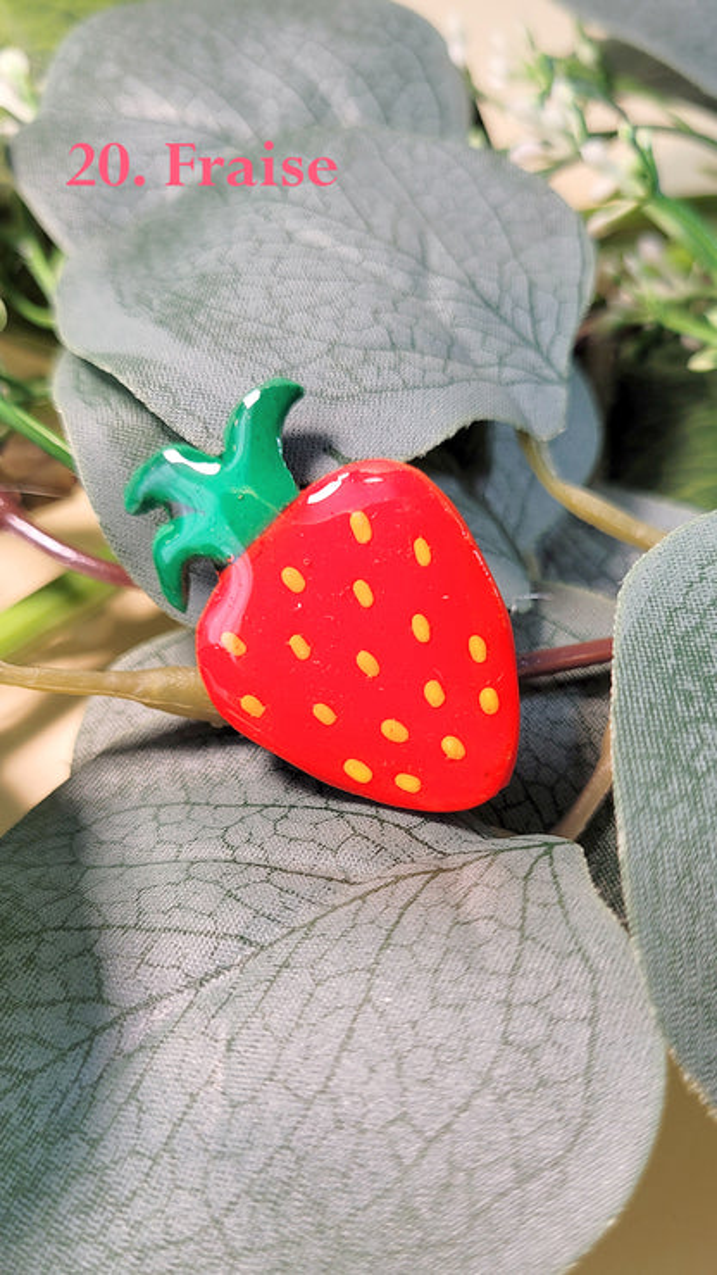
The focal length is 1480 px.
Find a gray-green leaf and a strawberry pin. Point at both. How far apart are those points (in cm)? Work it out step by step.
Gray-green leaf: pixel (343, 299), depth: about 11.8 cm
Strawberry pin: pixel (340, 615), depth: about 10.7 cm
Offset in the image plane: about 2.5 cm
Depth offset = 11.8 - 10.7 = 1.1 cm
Total distance = sqrt(offset in the image plane^2 + depth offset^2) = sqrt(2.5^2 + 1.1^2) = 2.7 cm
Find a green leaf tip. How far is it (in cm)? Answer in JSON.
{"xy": [218, 489], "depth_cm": 10.8}
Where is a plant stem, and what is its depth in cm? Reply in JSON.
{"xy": [588, 501], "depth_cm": 12.2}
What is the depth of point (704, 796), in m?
0.094
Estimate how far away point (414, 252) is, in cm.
12.3
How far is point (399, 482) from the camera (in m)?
0.106
